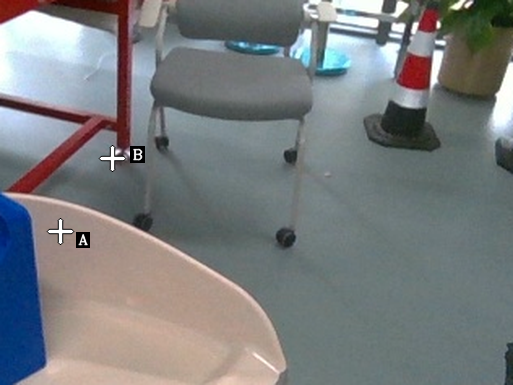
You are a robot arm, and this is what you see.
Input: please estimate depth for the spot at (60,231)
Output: 30.0 cm
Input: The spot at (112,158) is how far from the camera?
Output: 237.4 cm
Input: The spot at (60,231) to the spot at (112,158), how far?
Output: 212.6 cm
